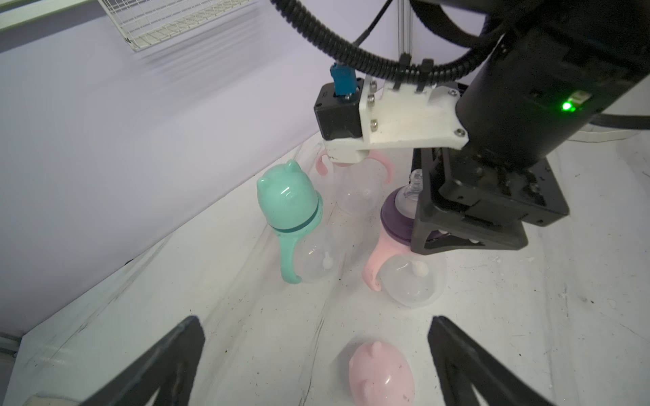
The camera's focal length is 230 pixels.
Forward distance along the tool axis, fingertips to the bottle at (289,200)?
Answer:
15.4 centimeters
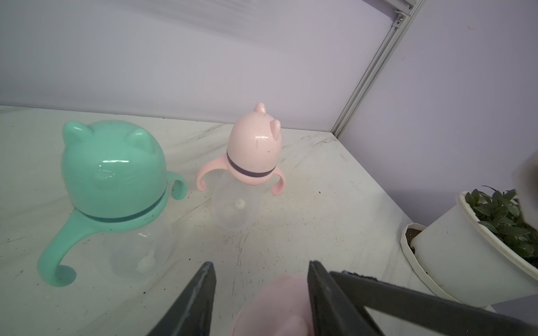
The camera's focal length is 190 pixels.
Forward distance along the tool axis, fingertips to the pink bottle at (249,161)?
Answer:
12.7 centimeters
